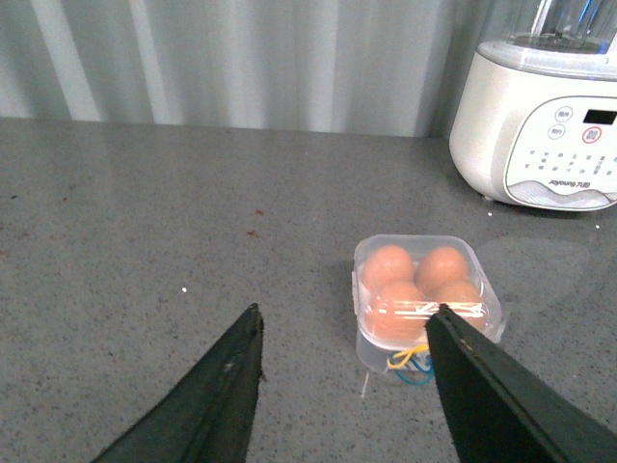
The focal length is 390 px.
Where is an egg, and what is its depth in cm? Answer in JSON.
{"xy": [388, 264], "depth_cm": 29.8}
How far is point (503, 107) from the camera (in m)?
0.430
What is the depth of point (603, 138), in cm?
40.5
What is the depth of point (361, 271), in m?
0.301
